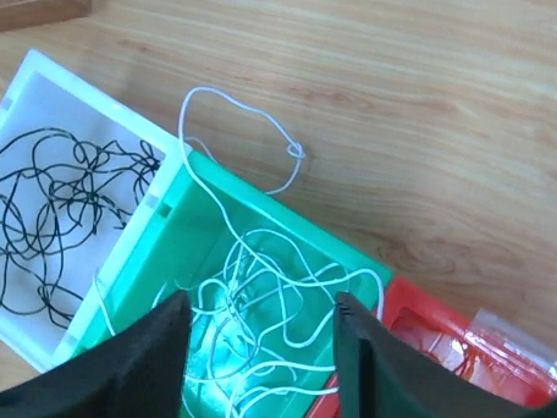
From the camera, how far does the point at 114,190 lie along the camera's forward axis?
1.196 ft

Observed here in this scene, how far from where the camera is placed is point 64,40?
15.55 inches

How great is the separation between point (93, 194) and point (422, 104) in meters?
0.226

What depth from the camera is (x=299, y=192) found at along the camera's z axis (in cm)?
33.7

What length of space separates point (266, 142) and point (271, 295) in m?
0.099

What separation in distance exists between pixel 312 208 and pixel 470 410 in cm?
26.9

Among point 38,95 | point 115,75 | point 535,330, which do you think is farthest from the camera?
point 115,75

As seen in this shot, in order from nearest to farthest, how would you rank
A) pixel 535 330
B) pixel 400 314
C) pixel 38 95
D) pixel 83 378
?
pixel 83 378 < pixel 400 314 < pixel 535 330 < pixel 38 95

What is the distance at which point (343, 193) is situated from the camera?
33.0 cm

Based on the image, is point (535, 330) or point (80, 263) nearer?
point (535, 330)

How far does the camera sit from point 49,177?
35.6cm

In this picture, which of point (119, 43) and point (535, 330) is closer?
point (535, 330)

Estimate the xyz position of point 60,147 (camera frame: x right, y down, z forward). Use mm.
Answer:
(-140, -39, 341)

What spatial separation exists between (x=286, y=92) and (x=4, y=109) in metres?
0.170

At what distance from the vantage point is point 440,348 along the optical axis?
0.786 ft

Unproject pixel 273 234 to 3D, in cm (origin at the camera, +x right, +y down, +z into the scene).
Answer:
(-0.3, 1.6, 32.2)

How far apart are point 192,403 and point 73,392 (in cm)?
28.0

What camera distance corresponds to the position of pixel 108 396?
0.077 meters

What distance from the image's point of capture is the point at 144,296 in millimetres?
288

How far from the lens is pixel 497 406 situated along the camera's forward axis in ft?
0.226

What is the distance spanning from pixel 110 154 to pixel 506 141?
0.249 m

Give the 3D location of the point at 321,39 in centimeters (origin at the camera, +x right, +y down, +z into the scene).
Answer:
(2.8, -10.8, 34.3)

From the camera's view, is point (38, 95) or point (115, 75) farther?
point (115, 75)
